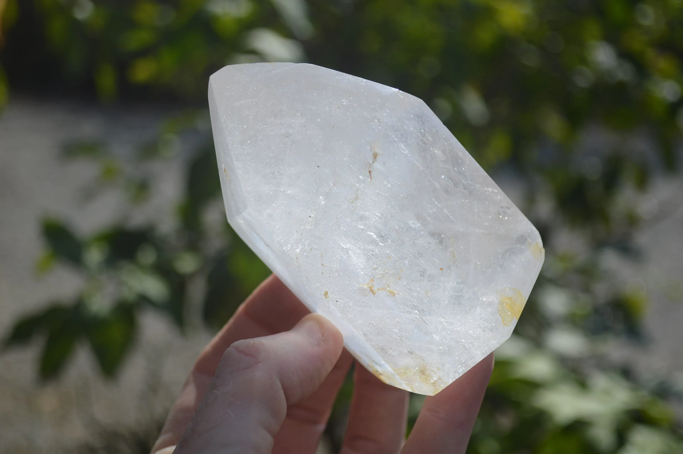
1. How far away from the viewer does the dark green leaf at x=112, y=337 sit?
0.507m
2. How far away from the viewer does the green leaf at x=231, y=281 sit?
0.534m
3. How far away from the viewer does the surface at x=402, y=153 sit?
0.416m
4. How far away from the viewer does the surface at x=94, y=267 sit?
0.539m
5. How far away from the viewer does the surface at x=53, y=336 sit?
0.515m
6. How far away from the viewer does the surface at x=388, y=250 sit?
0.415m
